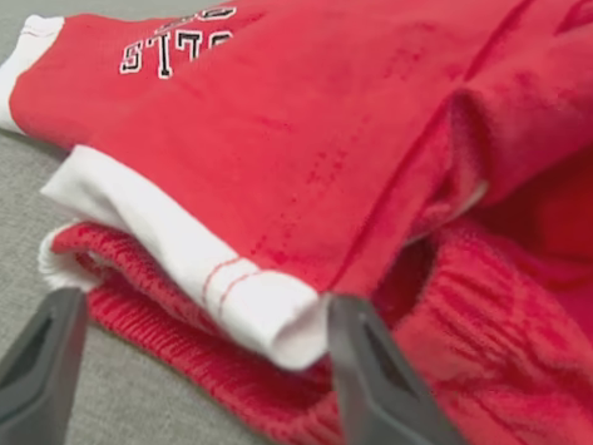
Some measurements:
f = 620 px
> how far is the red shorts at (418,119) from the spot at (268,340) in real life
Answer in a sentence.
Between the spot at (268,340) and the red shorts at (418,119), the distance is 46mm.
> How much further from the lens than the spot at (557,156) is the spot at (354,109)? Answer in a sentence.
The distance from the camera to the spot at (354,109) minus the distance to the spot at (557,156) comes out to 22mm.
> What is the distance between the camera and the red shorts at (418,119)? Answer in a sentence.
Measured from the camera, the red shorts at (418,119) are 110mm away.
> Tell me if the spot at (384,282) is beyond 60mm from the camera. Reply YES or NO.
YES
> Along the viewing direction, how far away is the spot at (336,193)? Answer in a sentence.
Judging by eye, the spot at (336,193) is 111mm from the camera.
> Judging from the image, how far is the spot at (557,156) from the spot at (218,327)? Answer in a sentence.
A straight line from the spot at (557,156) to the spot at (218,327) would be 63mm long.
> Is the spot at (218,327) in excess of 70mm from the lens? Reply YES or NO.
YES
> Depth to the spot at (268,340), please. Answer in a sentence.
The distance between the lens and the spot at (268,340) is 98mm.
